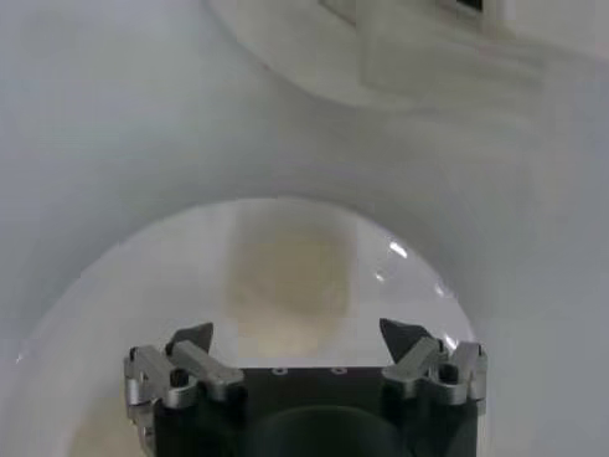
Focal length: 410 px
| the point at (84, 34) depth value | 24.3 centimetres |
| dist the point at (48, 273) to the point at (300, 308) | 15.7 centimetres |
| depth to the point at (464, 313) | 28.1 centimetres |
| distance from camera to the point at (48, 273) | 23.6 centimetres |
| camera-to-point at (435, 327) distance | 28.4 centimetres |
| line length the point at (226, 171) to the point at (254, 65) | 7.4 centimetres |
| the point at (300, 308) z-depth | 27.0 centimetres |
